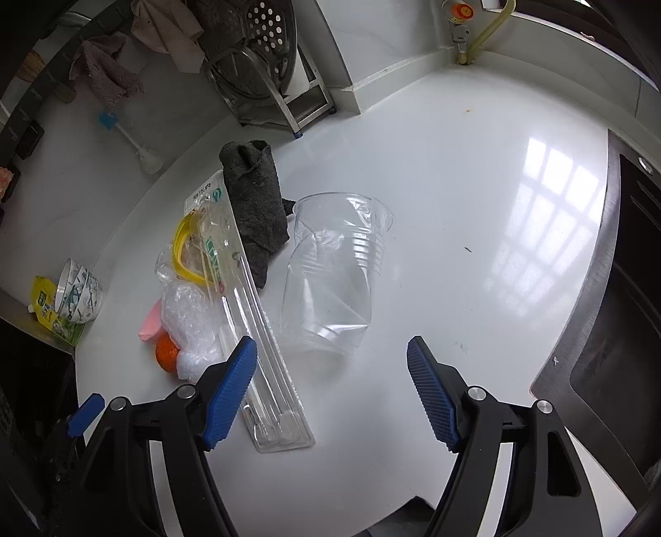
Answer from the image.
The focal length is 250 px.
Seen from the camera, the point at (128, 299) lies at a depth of 0.308 meters.
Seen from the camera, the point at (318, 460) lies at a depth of 0.139 meters.
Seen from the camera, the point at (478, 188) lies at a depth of 0.187 meters.
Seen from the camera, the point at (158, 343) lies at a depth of 0.182 meters.
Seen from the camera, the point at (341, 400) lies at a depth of 0.154 meters.
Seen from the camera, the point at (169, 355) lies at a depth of 0.174 meters.
